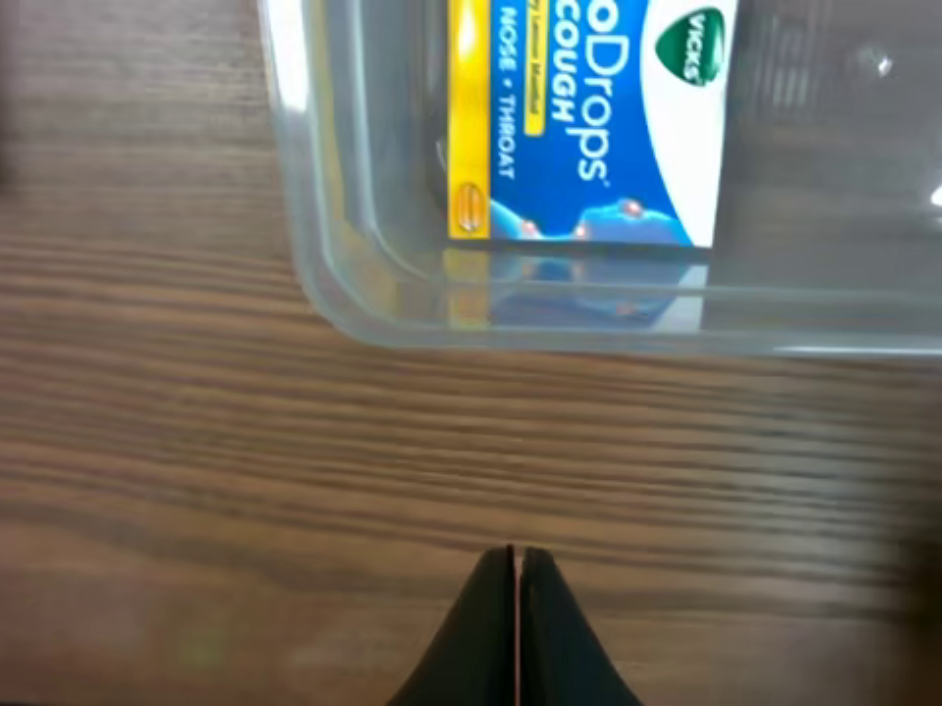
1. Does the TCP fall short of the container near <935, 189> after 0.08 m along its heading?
yes
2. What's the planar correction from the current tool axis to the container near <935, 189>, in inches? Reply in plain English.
Aligning the claw with the container near <935, 189> in the tool frame takes 5.6 in right and 1.1 in up.
